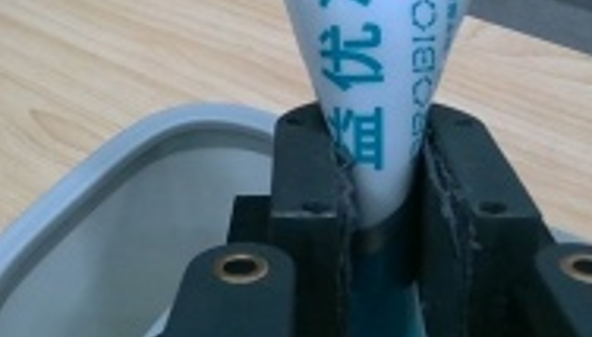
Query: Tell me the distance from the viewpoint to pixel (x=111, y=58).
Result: Measured from the camera, pixel (x=111, y=58) is 339 mm away.
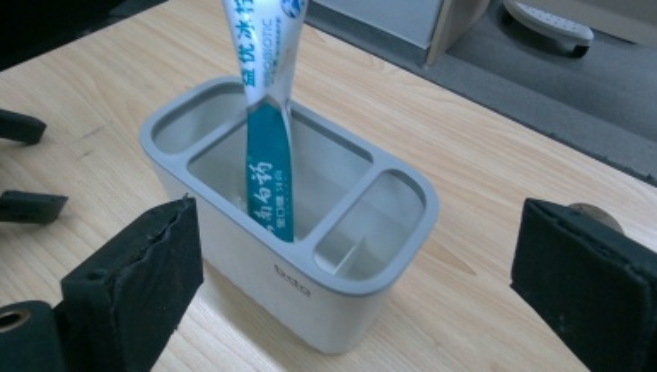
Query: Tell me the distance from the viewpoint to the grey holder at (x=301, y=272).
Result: Measured from the camera, the grey holder at (x=301, y=272) is 148 mm away.
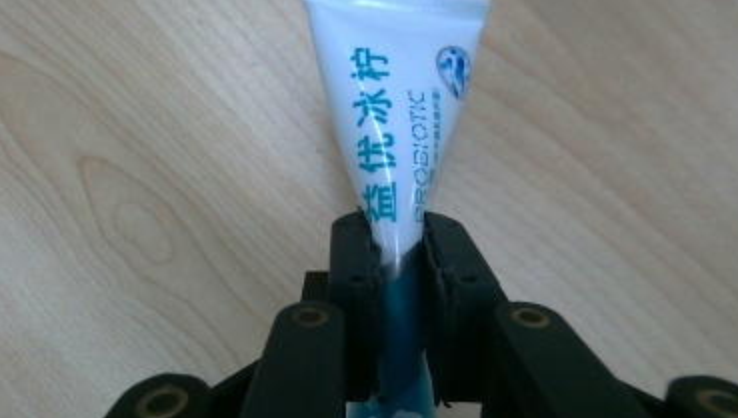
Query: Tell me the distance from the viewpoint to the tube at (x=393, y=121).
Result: Measured from the camera, the tube at (x=393, y=121) is 87 mm away.
